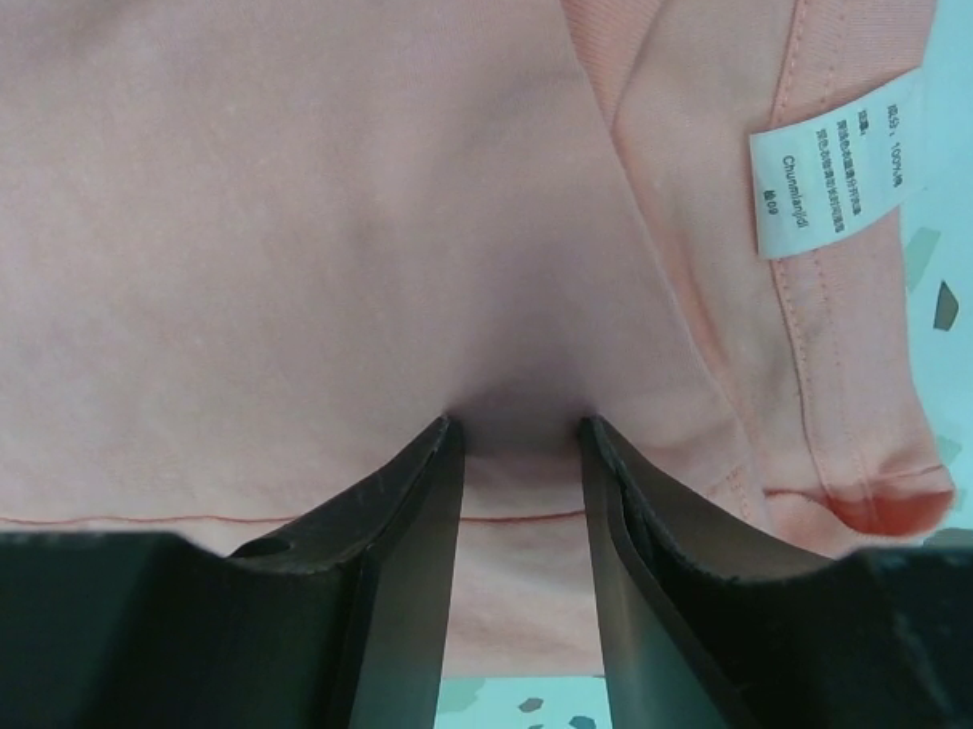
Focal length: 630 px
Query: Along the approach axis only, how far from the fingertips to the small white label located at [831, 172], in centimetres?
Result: Around 2.2 cm
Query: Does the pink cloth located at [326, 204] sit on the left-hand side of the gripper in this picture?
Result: Yes
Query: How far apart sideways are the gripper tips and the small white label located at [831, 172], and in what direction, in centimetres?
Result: 6.0 cm to the right
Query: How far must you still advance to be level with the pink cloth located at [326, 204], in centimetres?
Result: Around 1.6 cm
